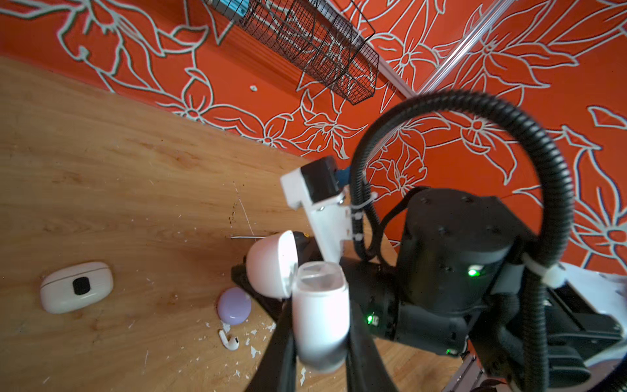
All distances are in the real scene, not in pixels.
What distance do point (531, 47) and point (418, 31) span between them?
33.5cm

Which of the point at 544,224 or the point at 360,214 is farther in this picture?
the point at 360,214

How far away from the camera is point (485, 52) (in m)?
0.749

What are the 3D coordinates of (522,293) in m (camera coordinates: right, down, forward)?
(0.116, 0.056, 0.124)

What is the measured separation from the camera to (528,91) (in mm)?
651

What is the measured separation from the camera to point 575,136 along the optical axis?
22.51 inches

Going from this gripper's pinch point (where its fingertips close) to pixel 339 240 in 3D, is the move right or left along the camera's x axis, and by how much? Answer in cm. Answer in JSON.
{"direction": "right", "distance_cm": 1.9}

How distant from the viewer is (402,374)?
0.453 meters

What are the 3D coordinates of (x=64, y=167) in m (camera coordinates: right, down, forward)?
(-0.376, -0.029, 0.324)

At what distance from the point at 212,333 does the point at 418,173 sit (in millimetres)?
809

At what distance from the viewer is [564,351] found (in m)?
0.143

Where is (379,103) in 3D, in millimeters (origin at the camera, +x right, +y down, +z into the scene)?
(232, -306, 842)

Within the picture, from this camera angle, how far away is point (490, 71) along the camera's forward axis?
729 mm

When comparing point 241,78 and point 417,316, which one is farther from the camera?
point 241,78

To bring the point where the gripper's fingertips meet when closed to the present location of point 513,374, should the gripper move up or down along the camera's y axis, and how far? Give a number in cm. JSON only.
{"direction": "down", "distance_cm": 6.4}

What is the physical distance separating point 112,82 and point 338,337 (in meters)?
0.672

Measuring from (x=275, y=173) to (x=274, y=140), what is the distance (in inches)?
6.71

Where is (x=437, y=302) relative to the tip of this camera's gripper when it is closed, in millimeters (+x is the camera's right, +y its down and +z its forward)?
(75, 15, 43)

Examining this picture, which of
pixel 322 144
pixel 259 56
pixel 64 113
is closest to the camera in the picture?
pixel 64 113

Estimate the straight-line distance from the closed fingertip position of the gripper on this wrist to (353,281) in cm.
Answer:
9.5

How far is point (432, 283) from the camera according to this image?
0.132m

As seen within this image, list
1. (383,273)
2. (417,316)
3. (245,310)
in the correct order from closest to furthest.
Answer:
(417,316), (383,273), (245,310)

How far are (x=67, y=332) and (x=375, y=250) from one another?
32.8 cm

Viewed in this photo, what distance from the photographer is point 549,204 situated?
3.91 inches

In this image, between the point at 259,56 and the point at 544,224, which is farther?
the point at 259,56

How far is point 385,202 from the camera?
3.086 ft

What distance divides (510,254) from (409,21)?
74.4cm
